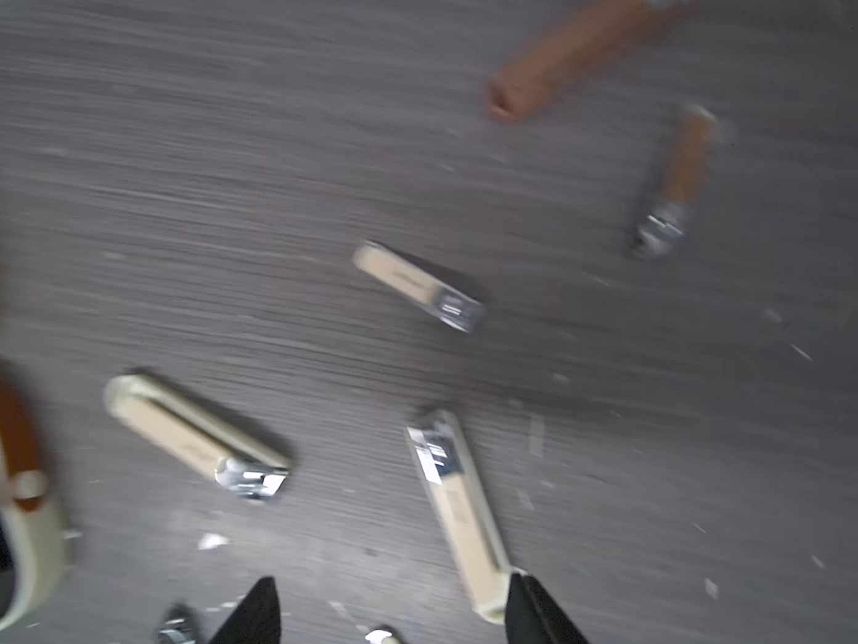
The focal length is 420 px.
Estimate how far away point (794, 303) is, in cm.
16.8
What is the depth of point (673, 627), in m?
0.175
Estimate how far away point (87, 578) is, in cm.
20.2
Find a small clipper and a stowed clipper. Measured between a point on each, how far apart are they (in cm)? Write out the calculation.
Small clipper: at (454, 307), depth ≈ 17.6 cm
Stowed clipper: at (212, 446), depth ≈ 18.4 cm
Difference in the image plane ≈ 12.0 cm
Depth difference = 18.4 - 17.6 = 0.8 cm
Total distance = √(difference in the image plane² + depth difference²) = √(12.0² + 0.8²) = 12.0 cm
